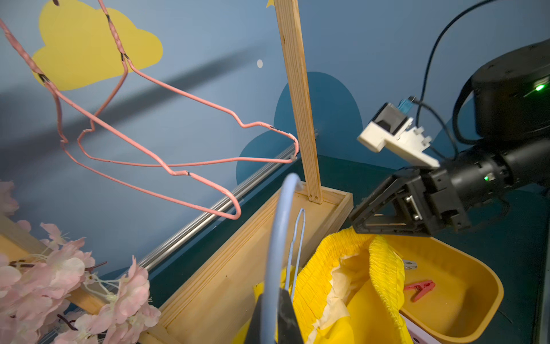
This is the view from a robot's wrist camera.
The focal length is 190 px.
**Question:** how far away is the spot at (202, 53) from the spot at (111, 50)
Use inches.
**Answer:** Approximately 8.0 inches.

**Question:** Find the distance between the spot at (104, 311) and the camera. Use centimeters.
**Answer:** The spot at (104, 311) sits about 17.6 centimeters away.

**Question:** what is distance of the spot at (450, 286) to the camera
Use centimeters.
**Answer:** About 37.0 centimeters.

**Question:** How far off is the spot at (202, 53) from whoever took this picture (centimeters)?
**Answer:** Roughly 52.6 centimeters.

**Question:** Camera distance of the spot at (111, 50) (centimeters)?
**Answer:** It's about 40.8 centimeters away.

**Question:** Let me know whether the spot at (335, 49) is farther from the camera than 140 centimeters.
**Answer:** no

